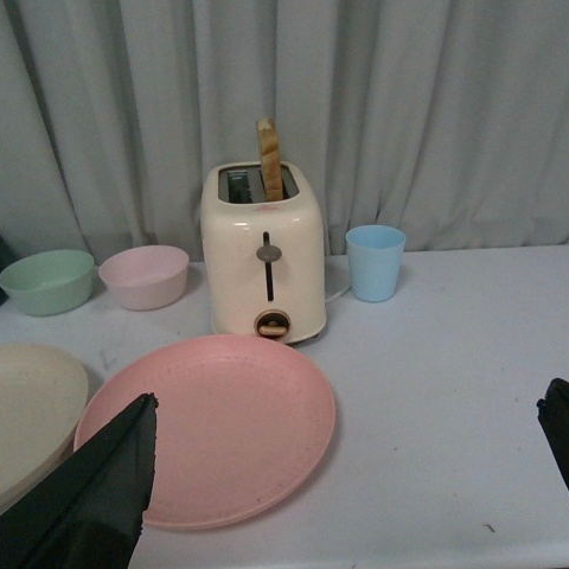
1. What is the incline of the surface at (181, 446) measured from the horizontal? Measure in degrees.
1
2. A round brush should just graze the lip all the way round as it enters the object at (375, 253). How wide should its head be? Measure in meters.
0.080
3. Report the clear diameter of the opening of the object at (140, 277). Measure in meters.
0.111
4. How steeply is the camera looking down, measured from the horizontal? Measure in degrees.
29
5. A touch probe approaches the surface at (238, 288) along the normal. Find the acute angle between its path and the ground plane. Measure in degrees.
0
